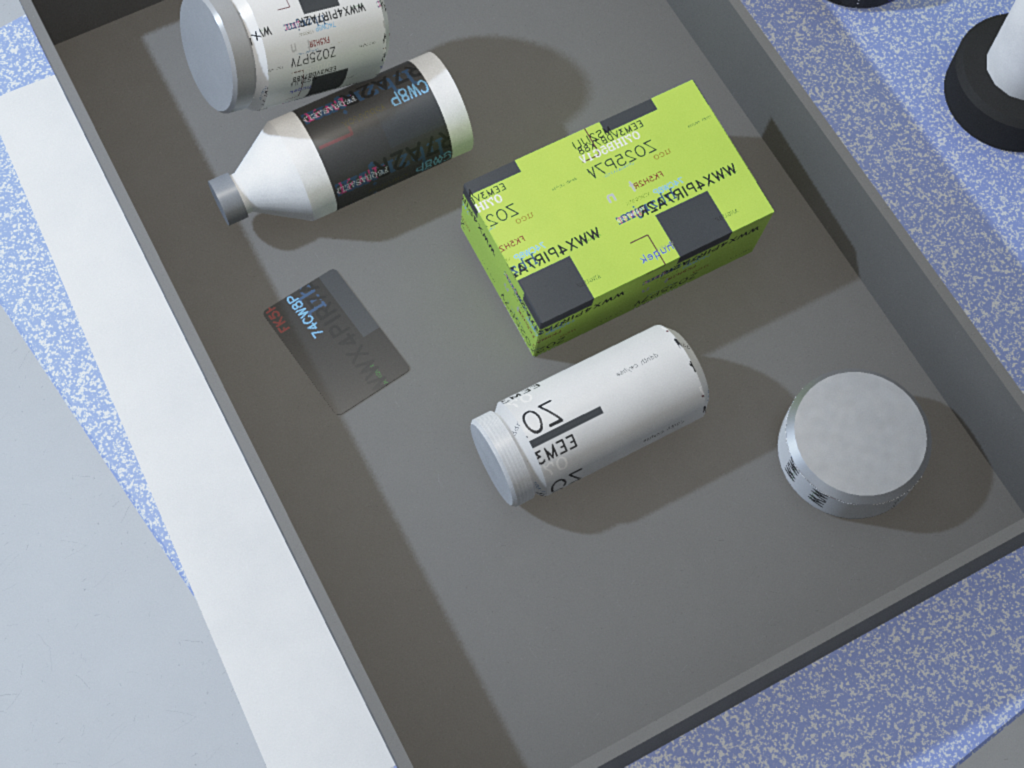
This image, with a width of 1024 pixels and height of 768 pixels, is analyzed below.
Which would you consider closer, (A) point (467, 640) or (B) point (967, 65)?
(A) point (467, 640)

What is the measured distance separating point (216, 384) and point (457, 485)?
15.5 centimetres

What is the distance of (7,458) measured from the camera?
5.354 feet

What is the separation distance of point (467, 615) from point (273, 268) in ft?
0.84

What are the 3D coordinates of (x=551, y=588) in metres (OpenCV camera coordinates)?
(0.023, 0.118, 0.852)

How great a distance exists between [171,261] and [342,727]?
0.31m

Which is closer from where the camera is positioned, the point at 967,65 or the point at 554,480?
the point at 554,480

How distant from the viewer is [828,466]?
0.85 meters

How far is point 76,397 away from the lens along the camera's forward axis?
897 millimetres

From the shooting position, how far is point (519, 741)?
818 millimetres

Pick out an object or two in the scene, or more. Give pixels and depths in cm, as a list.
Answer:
- jar (591, 414): 83.1 cm
- bottle (349, 145): 89.3 cm

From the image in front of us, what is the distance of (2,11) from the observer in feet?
6.11

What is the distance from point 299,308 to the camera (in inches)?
36.17

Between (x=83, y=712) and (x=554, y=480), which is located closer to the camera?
(x=554, y=480)

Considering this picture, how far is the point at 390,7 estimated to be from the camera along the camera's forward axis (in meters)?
1.01

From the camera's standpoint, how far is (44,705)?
1528mm

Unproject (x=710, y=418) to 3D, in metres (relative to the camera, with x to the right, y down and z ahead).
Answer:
(0.121, 0.021, 0.895)

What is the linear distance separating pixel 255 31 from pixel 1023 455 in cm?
50.0
